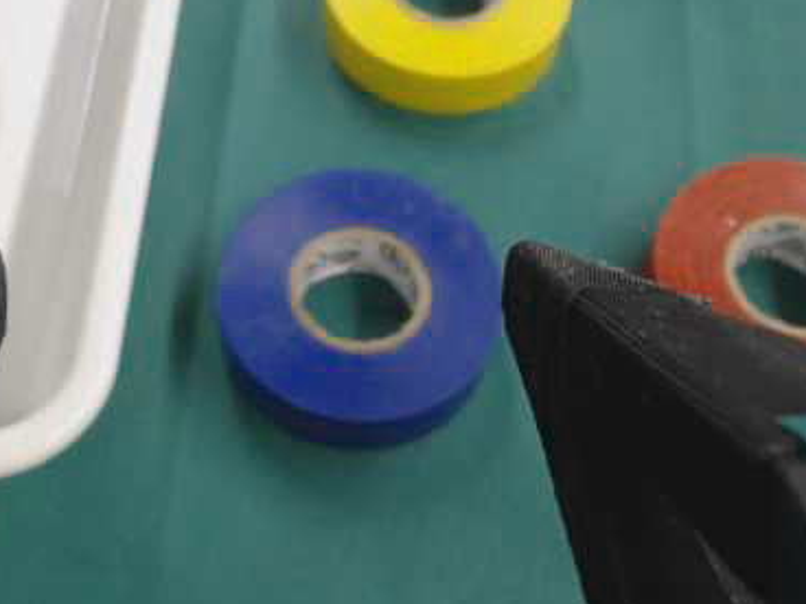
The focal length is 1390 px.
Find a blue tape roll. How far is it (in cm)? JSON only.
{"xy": [351, 395], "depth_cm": 34.6}
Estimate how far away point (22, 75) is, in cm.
41.7
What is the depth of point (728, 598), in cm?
12.6
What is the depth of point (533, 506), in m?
0.350
